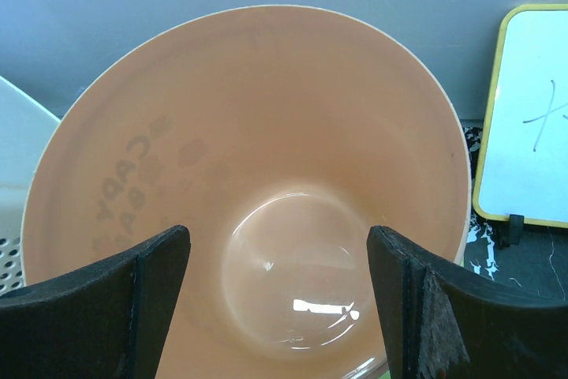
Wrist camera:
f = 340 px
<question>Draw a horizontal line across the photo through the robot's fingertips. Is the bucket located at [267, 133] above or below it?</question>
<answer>In the photo, the bucket located at [267, 133] is above the robot's fingertips.</answer>
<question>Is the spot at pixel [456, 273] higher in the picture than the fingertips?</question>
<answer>No.</answer>
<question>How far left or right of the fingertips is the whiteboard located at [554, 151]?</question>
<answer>Best guess: 27.3 centimeters to the right.</answer>
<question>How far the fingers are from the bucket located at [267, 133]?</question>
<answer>19.7 centimeters away.</answer>
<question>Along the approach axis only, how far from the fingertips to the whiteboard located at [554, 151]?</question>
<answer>16.3 centimeters or so.</answer>
